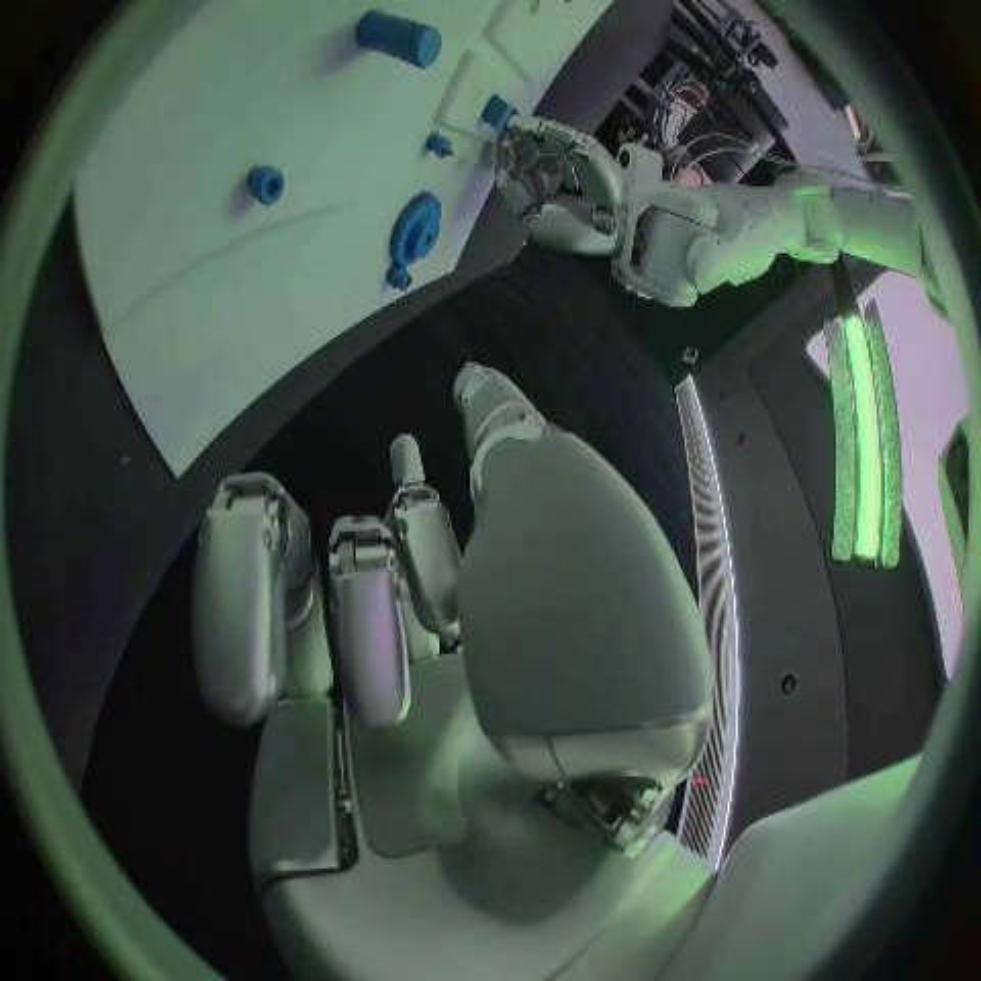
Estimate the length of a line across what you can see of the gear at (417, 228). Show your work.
Real size: about 7.8 cm
Edge pixels: (391, 281), (434, 195)
Size in pixels = sqrt((434 - 391)^2 + (281 - 195)^2) = 96 px
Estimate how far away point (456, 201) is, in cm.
23.7
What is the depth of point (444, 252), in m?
0.304
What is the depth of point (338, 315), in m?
0.206
